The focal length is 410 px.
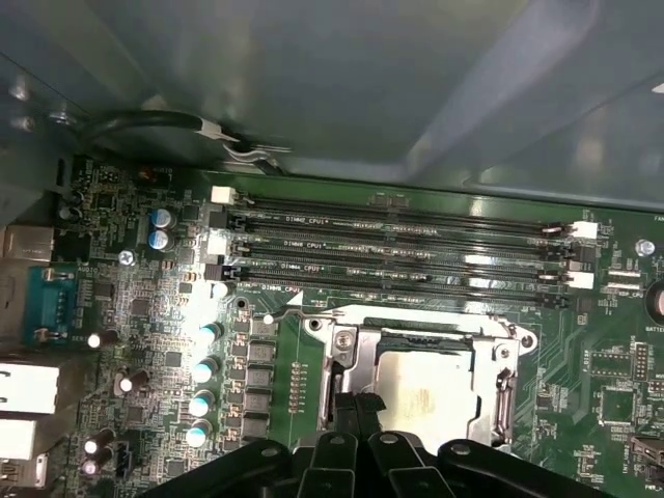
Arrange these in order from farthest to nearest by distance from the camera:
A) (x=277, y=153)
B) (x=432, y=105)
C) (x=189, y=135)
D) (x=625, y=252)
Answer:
(x=625, y=252)
(x=277, y=153)
(x=189, y=135)
(x=432, y=105)

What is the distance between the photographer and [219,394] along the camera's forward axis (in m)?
0.17

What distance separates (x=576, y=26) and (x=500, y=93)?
0.03 meters

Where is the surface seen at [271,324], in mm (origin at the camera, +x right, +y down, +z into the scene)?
(-24, 29, 171)

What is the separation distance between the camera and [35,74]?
99 mm

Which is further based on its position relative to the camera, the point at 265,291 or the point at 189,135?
the point at 265,291

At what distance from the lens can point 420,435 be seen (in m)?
0.17

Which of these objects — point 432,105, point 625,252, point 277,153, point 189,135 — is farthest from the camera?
point 625,252

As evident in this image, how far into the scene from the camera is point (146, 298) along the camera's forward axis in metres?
0.17

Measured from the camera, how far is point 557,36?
6.8 cm

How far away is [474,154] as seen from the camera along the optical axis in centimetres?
13.3

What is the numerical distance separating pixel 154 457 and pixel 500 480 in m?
0.14

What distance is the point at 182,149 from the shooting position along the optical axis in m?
0.15

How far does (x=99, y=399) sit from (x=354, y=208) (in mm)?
136

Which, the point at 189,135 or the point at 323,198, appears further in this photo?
the point at 323,198

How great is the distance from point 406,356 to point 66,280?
0.15m

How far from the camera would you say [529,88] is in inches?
3.34

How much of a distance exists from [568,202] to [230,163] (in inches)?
5.86

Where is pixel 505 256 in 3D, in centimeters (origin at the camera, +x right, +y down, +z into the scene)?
(7.7, 0.1, 18.0)

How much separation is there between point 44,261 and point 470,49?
0.576ft

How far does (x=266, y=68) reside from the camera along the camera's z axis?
9.5 cm

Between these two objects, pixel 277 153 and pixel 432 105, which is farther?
pixel 277 153

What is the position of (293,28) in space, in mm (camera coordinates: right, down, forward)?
(-7, -43, 78)
